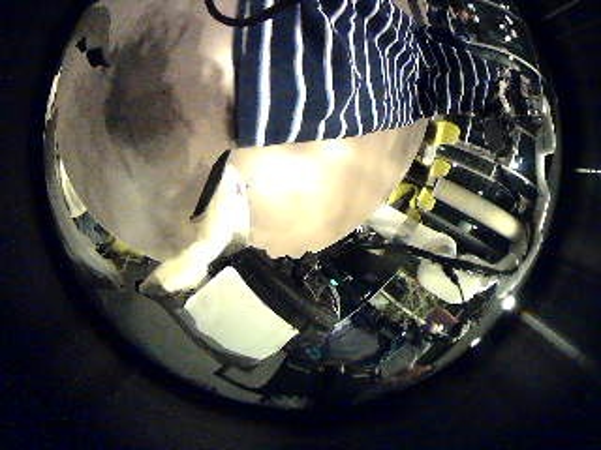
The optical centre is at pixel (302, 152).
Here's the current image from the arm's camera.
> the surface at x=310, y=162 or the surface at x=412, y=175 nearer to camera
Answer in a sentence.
The closer one is the surface at x=310, y=162.
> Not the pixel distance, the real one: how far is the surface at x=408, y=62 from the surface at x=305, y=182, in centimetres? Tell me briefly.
Best guess: 27.3 centimeters.
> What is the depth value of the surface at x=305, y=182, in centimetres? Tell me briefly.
Estimated at 16.0 centimeters.
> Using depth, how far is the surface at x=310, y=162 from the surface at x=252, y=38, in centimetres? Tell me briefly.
Somewhere around 12.7 centimeters.
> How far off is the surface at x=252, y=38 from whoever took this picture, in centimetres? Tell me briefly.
Approximately 8.2 centimeters.
